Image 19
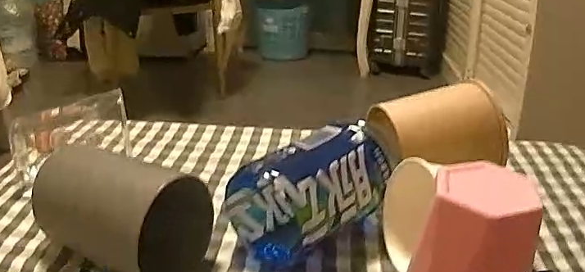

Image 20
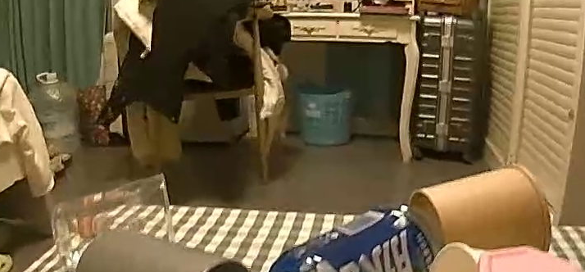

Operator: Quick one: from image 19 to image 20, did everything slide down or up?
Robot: down
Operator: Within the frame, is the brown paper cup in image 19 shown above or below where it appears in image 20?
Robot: above
